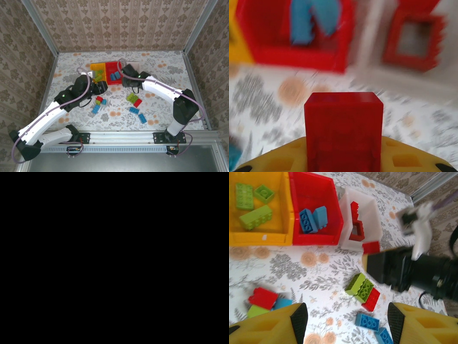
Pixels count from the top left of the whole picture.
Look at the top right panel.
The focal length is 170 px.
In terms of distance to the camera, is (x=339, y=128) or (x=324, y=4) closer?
(x=339, y=128)

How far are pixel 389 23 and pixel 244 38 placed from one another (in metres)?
0.185

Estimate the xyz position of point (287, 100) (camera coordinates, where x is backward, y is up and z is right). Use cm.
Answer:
(-23.8, -2.0, -7.9)

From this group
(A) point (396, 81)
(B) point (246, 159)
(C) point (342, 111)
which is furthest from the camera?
(B) point (246, 159)

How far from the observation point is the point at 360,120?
66 millimetres

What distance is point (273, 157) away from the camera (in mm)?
69

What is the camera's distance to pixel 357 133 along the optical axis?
0.219ft

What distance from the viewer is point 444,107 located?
21.7 cm

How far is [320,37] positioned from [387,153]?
0.200m

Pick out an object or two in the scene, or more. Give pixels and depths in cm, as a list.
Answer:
- red brick (343,137): 6.6 cm

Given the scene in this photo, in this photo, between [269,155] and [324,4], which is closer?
[269,155]

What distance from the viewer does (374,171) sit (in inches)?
2.33

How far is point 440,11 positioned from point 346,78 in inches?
6.19

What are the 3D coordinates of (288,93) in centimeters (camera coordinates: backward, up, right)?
(-23.9, -1.0, -7.9)

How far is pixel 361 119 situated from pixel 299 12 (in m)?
0.192

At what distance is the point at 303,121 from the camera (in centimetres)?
23.2

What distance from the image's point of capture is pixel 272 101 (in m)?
0.240

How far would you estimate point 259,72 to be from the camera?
0.808 feet
